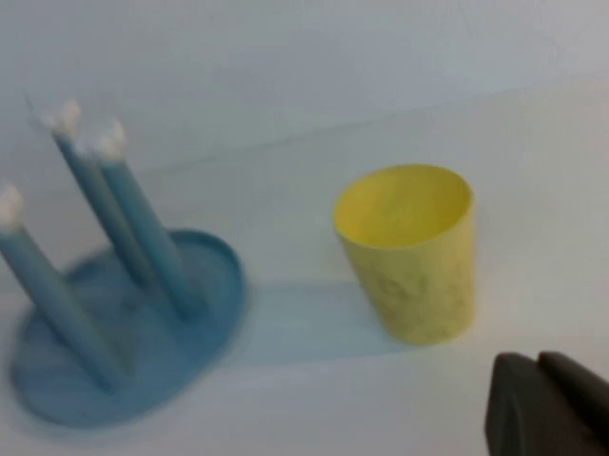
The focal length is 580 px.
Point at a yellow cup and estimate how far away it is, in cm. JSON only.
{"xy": [410, 251], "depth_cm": 28.3}
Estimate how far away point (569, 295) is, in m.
0.35
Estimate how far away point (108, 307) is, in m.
0.44
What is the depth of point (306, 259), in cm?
43.3
